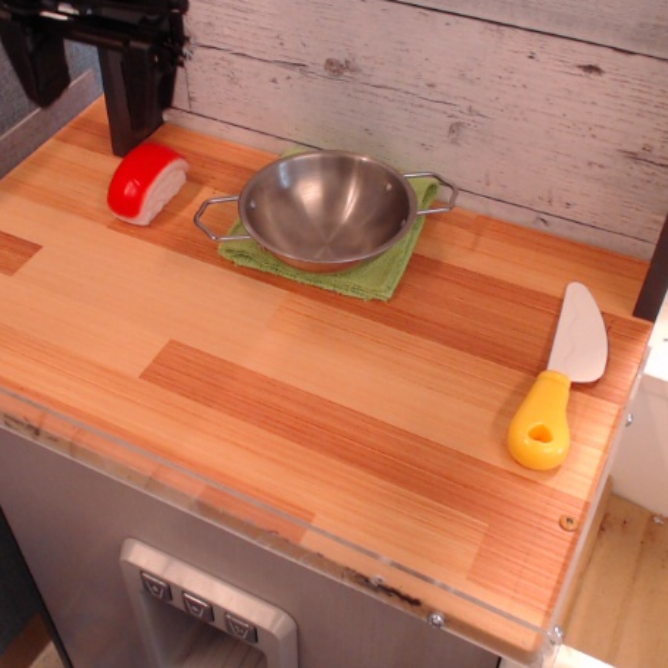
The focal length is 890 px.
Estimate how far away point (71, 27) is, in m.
0.407
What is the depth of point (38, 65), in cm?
42.7
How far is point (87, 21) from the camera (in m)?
0.407
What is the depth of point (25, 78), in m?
0.429
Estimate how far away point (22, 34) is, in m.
0.409
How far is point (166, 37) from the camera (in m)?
0.398
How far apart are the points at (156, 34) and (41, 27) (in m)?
0.061
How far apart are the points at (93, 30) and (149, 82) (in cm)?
3.5
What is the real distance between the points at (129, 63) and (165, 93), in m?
0.038
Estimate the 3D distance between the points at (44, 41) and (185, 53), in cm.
8.1
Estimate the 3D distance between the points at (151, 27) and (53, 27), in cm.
5.3
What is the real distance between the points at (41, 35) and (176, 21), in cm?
7.7
